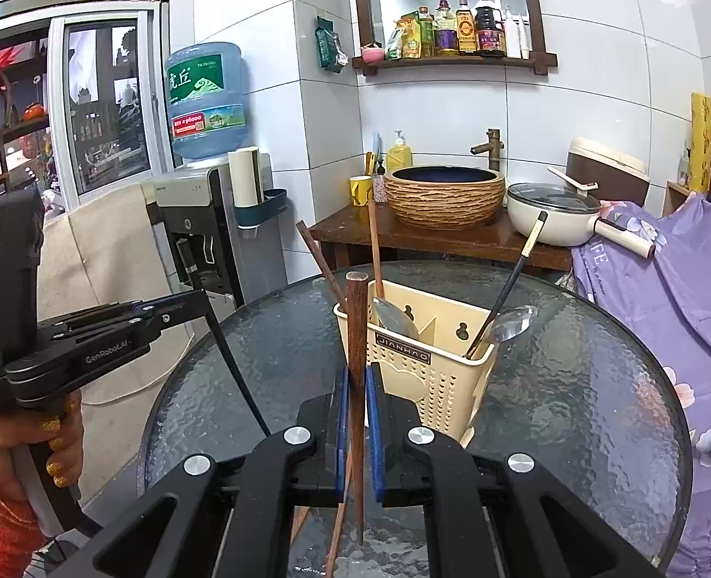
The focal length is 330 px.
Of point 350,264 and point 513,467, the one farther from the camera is point 350,264.
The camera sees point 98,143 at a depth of 791mm.
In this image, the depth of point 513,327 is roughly 222mm.
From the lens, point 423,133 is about 1143mm away.
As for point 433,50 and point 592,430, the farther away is point 433,50.
